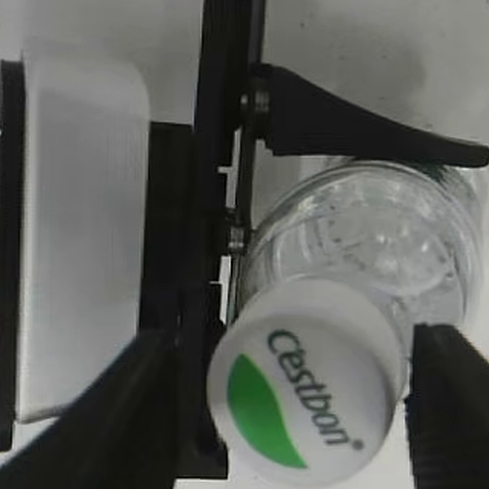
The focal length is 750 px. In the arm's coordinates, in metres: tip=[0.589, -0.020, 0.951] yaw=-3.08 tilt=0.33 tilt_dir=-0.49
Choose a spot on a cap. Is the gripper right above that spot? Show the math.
Cap: at (307, 399)
Where the gripper would land: (295, 381)
Gap right in the image ≈ 0.003 m
Gap up in the image ≈ 0.000 m
Image right, in the arm's axes = (cos(yaw), sin(yaw)) = (cos(-3.08), sin(-3.08)) = (-0.998, -0.062)
Image up, in the arm's axes = (-sin(yaw), cos(yaw)) = (0.062, -0.998)
Move = gap right × image right + gap up × image up = 0.003 × (-0.998, -0.062) + 0.000 × (0.062, -0.998) = (-0.003, 0.000) m
Target = tip + move = (0.589, -0.020) + (-0.003, 0.000) = (0.586, -0.020) m
Length of the move = √((-0.003)² + 0.000²) = 0.003 m
Lined up (within 0.02 m)? 0.003 < 0.02, so yes
